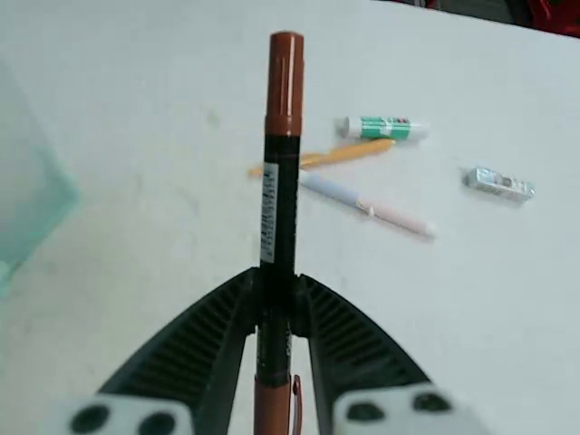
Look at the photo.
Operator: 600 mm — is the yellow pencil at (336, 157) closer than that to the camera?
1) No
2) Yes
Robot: 2
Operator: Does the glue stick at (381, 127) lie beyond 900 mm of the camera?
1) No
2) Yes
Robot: 1
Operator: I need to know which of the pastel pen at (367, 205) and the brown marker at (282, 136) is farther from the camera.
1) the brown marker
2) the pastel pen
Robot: 2
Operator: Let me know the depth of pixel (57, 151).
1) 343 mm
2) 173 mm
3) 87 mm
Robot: 1
